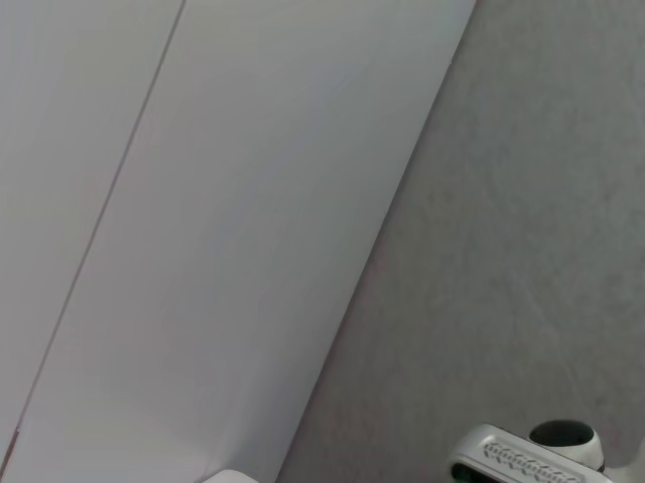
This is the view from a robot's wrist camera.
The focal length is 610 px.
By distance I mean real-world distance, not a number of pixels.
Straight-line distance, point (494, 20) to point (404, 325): 56.5 cm.
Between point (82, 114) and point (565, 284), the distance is 88.3 cm.
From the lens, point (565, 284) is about 105.2 cm away.
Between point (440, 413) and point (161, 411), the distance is 62.8 cm.
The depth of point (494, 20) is 108.0 cm.
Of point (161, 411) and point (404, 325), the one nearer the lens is point (161, 411).
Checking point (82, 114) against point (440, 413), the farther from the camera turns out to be point (440, 413).
